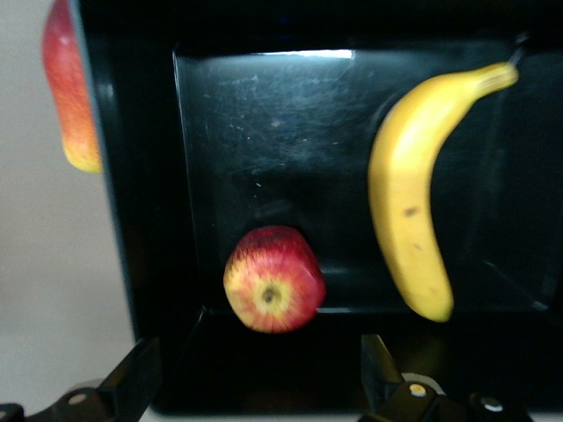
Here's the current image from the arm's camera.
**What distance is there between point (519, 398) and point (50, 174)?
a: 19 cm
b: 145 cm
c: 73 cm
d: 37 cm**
d

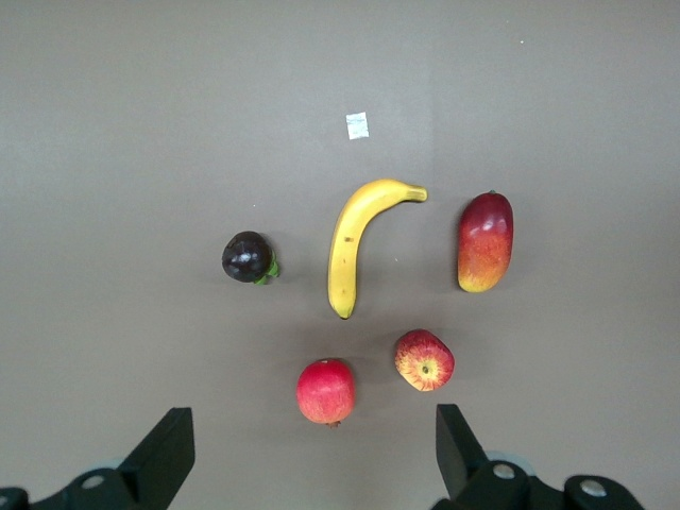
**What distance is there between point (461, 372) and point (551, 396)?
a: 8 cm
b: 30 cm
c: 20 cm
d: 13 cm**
d

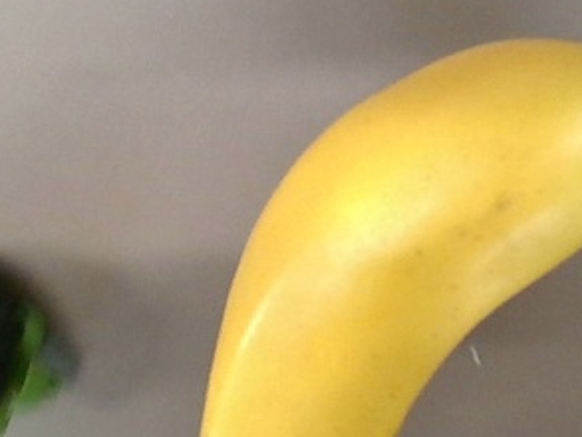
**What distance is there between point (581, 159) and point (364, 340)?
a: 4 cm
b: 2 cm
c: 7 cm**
a

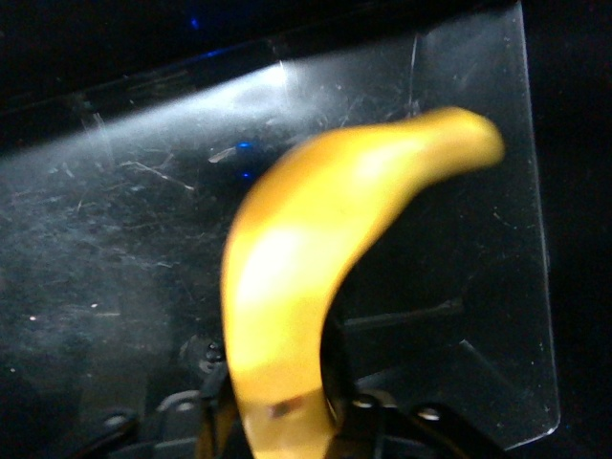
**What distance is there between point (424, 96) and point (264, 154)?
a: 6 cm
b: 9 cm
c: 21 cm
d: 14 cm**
a

